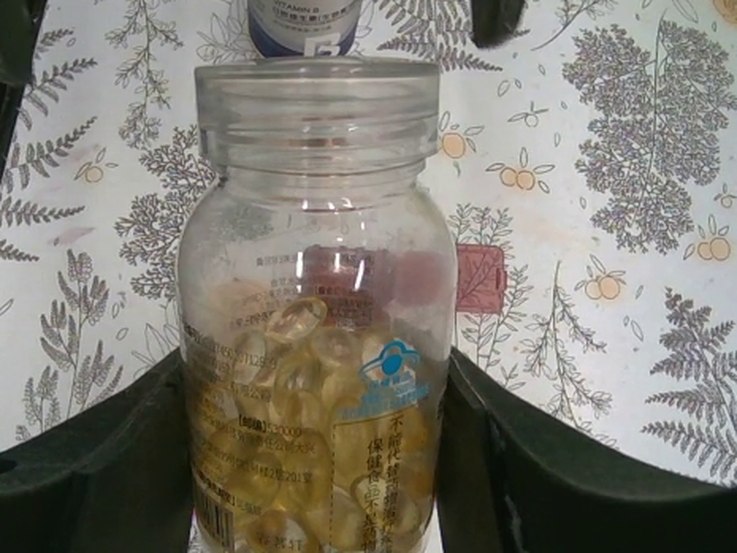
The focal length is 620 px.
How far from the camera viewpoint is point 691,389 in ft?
0.910

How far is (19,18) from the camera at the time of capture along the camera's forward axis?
11.6 centimetres

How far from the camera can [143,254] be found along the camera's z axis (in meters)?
0.256

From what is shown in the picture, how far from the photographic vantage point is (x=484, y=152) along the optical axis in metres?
0.293

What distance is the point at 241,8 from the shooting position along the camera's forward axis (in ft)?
0.964

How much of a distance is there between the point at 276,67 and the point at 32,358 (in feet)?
0.660

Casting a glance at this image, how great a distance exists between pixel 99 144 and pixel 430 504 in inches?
8.59

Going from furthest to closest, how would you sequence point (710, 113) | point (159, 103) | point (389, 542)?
point (710, 113) → point (159, 103) → point (389, 542)

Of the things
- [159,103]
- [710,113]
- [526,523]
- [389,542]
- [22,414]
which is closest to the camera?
[526,523]

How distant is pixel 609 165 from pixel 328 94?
0.244 m

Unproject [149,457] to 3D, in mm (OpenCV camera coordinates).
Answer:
(-34, 28, 94)

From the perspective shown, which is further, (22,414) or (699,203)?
(699,203)

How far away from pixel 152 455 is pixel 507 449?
5.4 cm

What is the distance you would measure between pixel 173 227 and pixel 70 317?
5.6cm

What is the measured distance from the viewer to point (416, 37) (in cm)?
30.4

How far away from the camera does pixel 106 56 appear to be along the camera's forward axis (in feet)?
0.908

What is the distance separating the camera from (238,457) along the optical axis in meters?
0.104

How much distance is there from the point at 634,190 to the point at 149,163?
0.731 ft

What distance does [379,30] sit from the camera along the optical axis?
0.991ft

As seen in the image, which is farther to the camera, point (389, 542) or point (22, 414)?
point (22, 414)

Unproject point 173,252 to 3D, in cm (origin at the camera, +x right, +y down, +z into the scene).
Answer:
(-8.2, -1.0, 25.8)

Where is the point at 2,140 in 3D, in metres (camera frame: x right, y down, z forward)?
(-0.161, -0.060, 0.262)

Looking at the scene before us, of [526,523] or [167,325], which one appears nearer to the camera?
[526,523]
